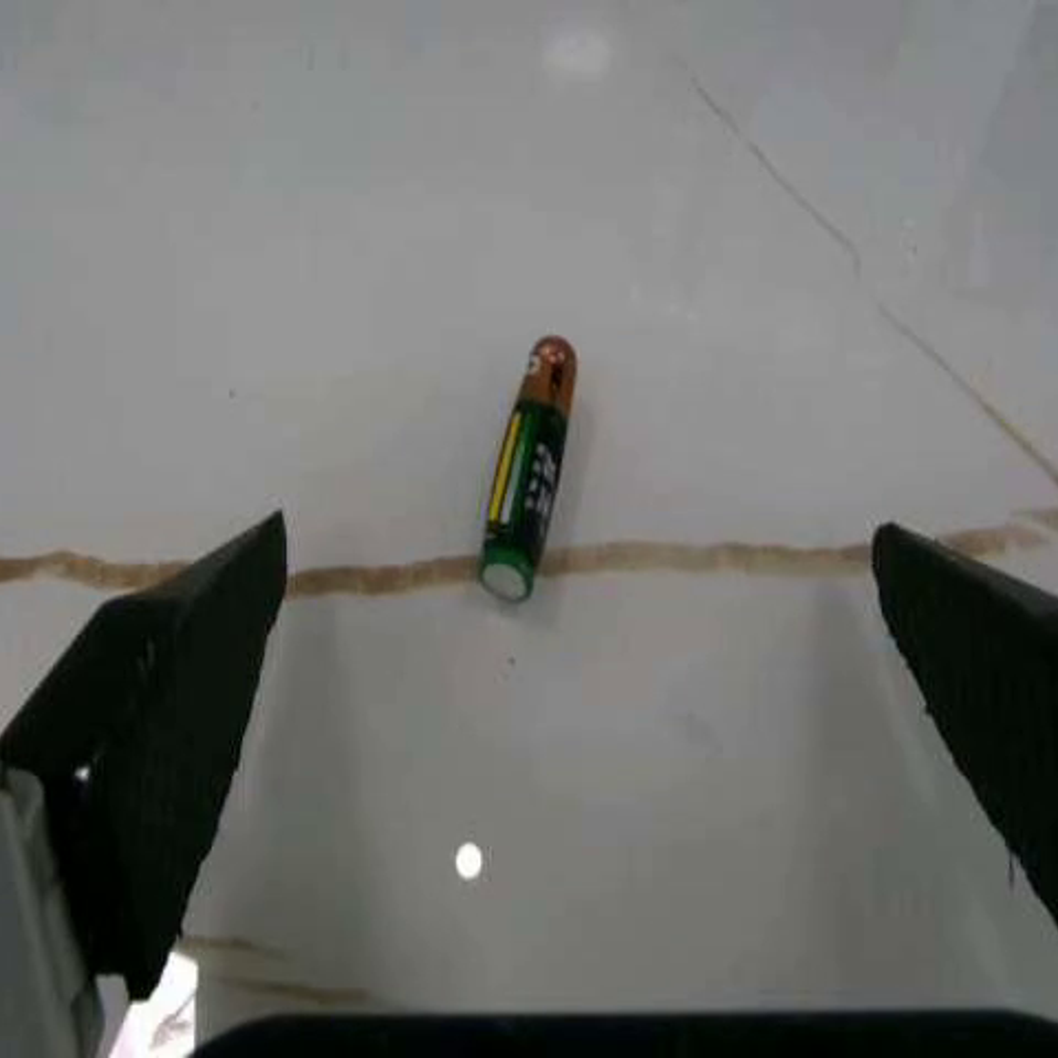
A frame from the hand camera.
Could you estimate how far the small cylindrical battery at (530, 470) is from the camera (metres)? Round it. Answer: 0.13 metres
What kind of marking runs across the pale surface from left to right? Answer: A wavy brown vein-like streak
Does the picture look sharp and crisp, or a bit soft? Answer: The picture looks a bit soft and grainy.
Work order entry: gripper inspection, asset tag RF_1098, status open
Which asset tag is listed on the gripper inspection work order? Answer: The asset tag listed is RF_1098.
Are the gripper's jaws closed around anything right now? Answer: No, the jaws are open with nothing held between them.
To pick up the small cylindrical battery at (530, 470), how wide is it across (metres)? Round it. Answer: 0.01 metres
